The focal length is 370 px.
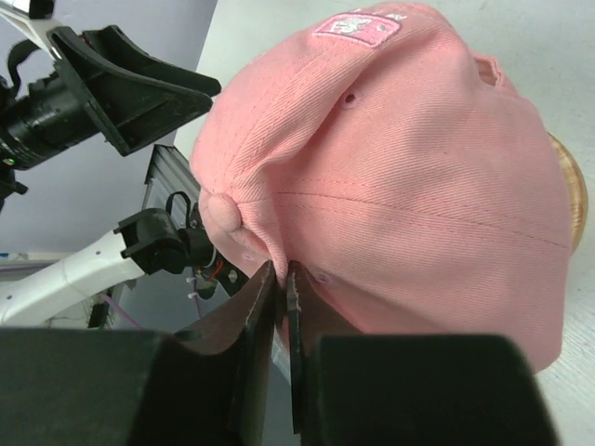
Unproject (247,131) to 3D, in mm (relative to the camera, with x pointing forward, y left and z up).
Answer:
(133, 18, 35)

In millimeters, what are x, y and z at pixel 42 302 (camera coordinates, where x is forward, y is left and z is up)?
(475, 337, -97)

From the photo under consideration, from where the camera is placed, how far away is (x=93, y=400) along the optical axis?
3.0cm

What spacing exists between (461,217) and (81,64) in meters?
0.291

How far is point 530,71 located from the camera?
11.45 inches

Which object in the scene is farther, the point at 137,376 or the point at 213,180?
the point at 213,180

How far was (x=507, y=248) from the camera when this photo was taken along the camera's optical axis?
13.7 cm

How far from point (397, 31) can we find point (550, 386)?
284 millimetres

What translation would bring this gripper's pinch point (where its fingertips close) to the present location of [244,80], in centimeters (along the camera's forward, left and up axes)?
(0.1, 1.6, 7.8)

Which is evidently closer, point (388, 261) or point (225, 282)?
point (388, 261)

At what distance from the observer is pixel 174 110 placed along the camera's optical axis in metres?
0.303

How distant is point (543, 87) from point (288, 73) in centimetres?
25.3

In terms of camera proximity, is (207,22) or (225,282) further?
(207,22)

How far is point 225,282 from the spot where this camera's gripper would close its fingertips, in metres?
0.450

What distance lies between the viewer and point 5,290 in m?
0.477

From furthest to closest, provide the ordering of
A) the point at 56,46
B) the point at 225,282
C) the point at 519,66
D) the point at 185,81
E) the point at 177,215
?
the point at 177,215, the point at 225,282, the point at 185,81, the point at 519,66, the point at 56,46

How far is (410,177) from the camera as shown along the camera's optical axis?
0.131 m

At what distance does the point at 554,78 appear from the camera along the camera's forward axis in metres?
0.279

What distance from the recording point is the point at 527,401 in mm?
31

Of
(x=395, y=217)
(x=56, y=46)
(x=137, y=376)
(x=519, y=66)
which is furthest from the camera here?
(x=519, y=66)

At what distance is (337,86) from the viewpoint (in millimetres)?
129

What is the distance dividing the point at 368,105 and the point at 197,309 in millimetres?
585

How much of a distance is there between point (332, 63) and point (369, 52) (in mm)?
14

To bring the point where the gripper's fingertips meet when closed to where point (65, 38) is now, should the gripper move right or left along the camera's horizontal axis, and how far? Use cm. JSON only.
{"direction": "left", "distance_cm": 16.6}

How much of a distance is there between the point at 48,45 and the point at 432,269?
320mm

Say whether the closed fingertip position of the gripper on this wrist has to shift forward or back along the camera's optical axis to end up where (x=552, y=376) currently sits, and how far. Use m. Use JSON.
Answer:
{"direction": "forward", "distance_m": 0.123}

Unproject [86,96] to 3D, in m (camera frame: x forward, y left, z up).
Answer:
(0.275, 0.161, 0.101)
